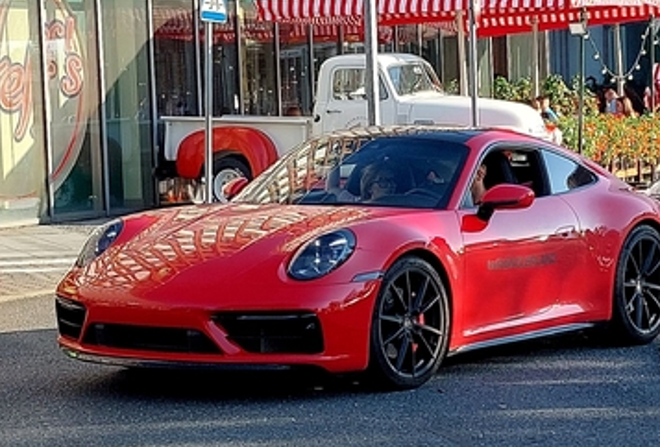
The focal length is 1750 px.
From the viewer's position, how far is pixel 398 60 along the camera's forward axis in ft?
71.5

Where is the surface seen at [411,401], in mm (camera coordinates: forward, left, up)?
(8235, -381, -837)

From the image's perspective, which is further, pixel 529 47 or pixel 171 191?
pixel 529 47

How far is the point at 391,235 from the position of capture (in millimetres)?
8498

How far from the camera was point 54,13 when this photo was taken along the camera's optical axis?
2210 centimetres

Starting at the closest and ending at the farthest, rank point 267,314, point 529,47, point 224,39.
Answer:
point 267,314 < point 224,39 < point 529,47

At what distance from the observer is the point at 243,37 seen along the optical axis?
1061 inches

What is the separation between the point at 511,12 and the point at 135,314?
14.6 metres

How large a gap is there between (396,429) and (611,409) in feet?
3.76

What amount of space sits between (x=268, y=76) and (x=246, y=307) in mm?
19980

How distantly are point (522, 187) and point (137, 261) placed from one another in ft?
6.77

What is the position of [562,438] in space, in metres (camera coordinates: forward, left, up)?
(7.35, -0.97, -0.90)

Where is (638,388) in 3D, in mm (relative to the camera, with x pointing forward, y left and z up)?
(8666, -1519, -814)

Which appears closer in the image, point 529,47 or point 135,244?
point 135,244

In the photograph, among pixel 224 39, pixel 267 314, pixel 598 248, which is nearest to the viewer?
pixel 267 314

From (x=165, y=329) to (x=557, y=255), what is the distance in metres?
2.53

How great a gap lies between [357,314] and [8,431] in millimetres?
1719

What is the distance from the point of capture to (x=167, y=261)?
8.38 metres

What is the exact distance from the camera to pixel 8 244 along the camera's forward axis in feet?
61.7

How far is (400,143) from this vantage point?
958 cm

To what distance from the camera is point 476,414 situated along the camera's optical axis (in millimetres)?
7915

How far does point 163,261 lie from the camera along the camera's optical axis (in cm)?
840

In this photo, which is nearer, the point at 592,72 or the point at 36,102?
the point at 36,102
